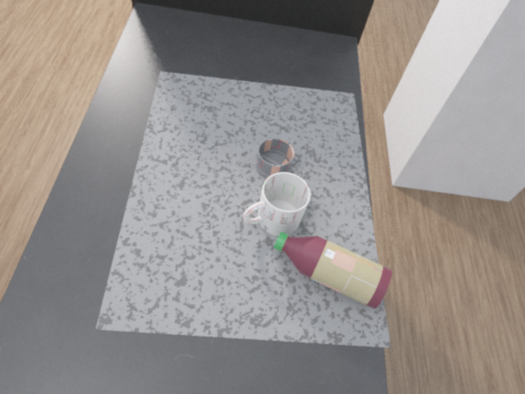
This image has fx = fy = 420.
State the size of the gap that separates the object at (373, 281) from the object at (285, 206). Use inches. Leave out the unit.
0.4
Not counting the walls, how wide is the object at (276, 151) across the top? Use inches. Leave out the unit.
2.5
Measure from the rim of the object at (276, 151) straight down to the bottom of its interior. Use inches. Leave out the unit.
1.5
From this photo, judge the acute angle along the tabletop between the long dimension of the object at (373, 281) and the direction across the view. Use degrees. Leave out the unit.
25
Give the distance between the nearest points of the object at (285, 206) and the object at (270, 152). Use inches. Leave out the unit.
1.7
